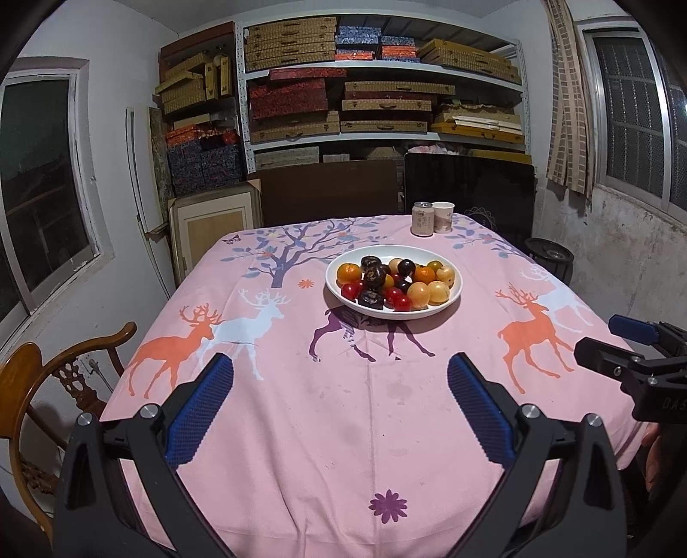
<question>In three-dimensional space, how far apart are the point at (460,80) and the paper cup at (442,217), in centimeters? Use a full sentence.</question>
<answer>The vector from the point at (460,80) to the paper cup at (442,217) has a length of 142.3 centimeters.</answer>
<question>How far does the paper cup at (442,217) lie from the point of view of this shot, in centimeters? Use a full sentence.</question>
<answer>The range from the camera to the paper cup at (442,217) is 71.4 centimeters.</answer>
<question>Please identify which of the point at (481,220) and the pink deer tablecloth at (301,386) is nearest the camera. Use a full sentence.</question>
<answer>Between the point at (481,220) and the pink deer tablecloth at (301,386), the one that comes first in depth is the pink deer tablecloth at (301,386).</answer>
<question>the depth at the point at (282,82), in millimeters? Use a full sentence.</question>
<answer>The range from the camera to the point at (282,82) is 1119 millimeters.</answer>
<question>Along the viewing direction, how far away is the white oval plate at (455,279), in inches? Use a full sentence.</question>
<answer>Seen from the camera, the white oval plate at (455,279) lies at a depth of 18.6 inches.</answer>
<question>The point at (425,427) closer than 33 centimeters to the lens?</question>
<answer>Yes</answer>
